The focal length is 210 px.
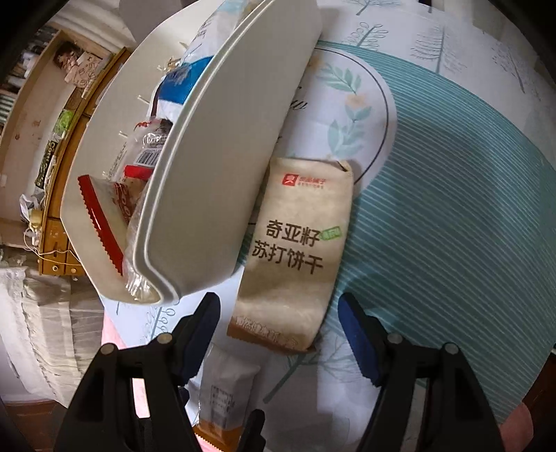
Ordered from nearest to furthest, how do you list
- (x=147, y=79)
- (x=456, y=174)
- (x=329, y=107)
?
(x=456, y=174), (x=329, y=107), (x=147, y=79)

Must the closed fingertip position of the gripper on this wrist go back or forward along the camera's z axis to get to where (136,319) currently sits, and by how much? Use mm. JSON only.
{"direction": "forward", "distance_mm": 58}

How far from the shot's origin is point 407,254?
103 mm

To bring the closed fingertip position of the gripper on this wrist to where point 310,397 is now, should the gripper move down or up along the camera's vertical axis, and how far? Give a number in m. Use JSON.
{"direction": "down", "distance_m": 0.068}

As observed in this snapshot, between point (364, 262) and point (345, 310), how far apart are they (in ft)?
0.10

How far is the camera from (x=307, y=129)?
134 millimetres

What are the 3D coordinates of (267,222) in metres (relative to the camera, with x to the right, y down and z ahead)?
(-0.007, -0.010, 0.126)

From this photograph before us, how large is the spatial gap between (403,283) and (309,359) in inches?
2.84

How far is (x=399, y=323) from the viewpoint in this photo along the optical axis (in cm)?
9.9

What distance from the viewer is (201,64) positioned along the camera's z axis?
4.10 inches

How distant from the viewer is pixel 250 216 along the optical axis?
0.460ft

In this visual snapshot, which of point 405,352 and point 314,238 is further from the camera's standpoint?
point 314,238

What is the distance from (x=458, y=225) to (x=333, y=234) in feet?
0.26

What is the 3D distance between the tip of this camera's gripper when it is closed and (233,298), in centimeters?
3.4

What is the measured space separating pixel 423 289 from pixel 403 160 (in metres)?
0.08

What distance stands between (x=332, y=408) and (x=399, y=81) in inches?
9.44

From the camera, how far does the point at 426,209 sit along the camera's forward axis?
0.328ft

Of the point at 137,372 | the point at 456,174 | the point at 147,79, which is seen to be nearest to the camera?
the point at 137,372

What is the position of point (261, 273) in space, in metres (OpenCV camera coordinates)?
(-0.010, 0.020, 0.124)

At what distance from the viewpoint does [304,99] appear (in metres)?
0.14

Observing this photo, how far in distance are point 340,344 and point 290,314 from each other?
0.116 ft

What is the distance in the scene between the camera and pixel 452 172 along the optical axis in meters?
0.09

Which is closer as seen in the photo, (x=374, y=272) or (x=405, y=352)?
(x=405, y=352)

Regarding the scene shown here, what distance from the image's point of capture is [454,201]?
9.3cm

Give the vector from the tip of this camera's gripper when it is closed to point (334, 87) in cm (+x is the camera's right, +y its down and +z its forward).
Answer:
(4.2, -15.3, 0.0)

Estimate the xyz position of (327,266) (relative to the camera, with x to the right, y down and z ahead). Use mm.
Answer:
(26, 15, 112)

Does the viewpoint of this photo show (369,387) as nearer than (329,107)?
Yes
